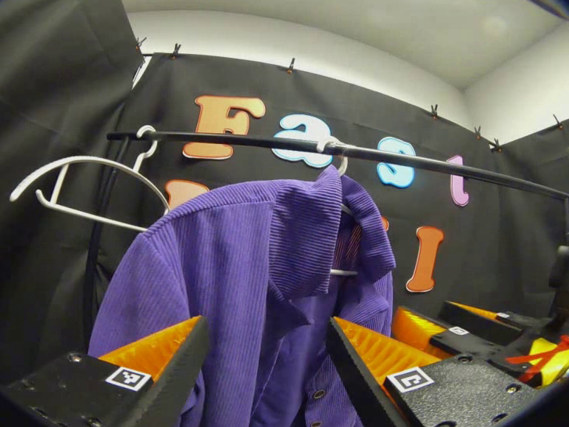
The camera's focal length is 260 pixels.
How far from the camera would you say the surface at x=311, y=328 is? Use a full sentence. The surface at x=311, y=328 lies at roughly 11.1 inches from the camera.
How far does the camera sit from the surface at x=124, y=135? Use a full sentence. The surface at x=124, y=135 has a depth from the camera of 13.8 inches.
How far is it from the surface at x=187, y=312 over to the surface at x=194, y=229? Use a full sentence. As the crow flies, the surface at x=187, y=312 to the surface at x=194, y=229 is 3.1 inches.
Estimate depth: the surface at x=360, y=25. Use a full sentence. The camera is separated from the surface at x=360, y=25 by 50.9 inches.
Figure out whether the surface at x=187, y=312 or the surface at x=287, y=120 is nearer the camera. Use a full sentence. Between the surface at x=287, y=120 and the surface at x=187, y=312, the one that comes first in depth is the surface at x=187, y=312.
Please tell me the depth of the surface at x=194, y=229 as seen from the camera. Use a full sentence. Along the camera's viewing axis, the surface at x=194, y=229 is 7.7 inches out.
From where this photo was taken, how far away is the surface at x=304, y=372? Use a full sentence. The range from the camera to the surface at x=304, y=372 is 10.7 inches.
